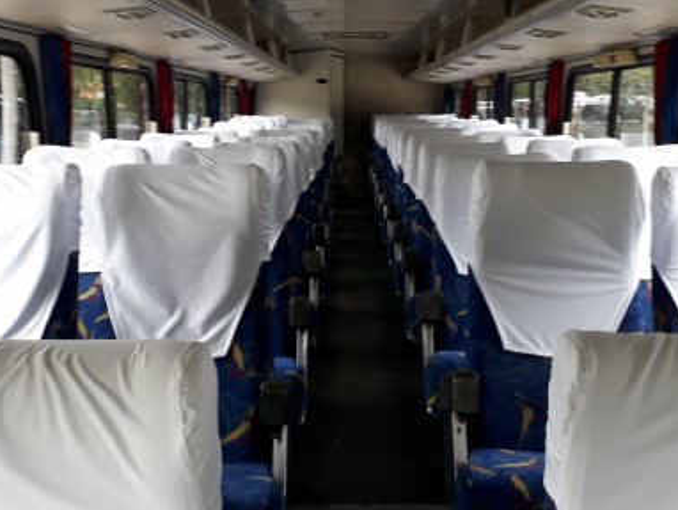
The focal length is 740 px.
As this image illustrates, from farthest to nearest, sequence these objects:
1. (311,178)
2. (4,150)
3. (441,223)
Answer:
(311,178) → (4,150) → (441,223)

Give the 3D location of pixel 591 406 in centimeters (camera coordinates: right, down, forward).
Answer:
(42, 25, 127)

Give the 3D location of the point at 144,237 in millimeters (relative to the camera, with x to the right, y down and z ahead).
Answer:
(-721, -68, 2747)

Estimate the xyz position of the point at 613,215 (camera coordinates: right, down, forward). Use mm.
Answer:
(990, -144, 2689)

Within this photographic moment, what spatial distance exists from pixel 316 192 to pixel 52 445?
6543 mm

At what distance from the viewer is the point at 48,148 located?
4.57 metres

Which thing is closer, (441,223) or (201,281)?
(201,281)

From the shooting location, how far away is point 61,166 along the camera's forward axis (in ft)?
9.97

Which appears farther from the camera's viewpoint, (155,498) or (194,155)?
(194,155)

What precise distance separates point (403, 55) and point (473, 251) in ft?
44.8

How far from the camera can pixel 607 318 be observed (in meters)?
2.76

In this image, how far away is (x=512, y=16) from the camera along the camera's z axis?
5.88 meters

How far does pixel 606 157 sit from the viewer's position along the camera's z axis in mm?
4265

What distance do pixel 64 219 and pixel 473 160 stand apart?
2.10 m

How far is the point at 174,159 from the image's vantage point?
4684mm

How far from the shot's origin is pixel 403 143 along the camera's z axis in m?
7.16

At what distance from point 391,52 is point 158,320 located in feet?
43.1

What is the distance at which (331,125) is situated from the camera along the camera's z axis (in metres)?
14.0

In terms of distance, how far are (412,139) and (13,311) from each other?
4009 mm

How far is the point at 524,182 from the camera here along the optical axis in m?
2.70

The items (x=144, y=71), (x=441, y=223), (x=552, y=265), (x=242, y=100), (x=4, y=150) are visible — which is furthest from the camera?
(x=242, y=100)

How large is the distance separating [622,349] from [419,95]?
15.8m

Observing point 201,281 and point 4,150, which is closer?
point 201,281
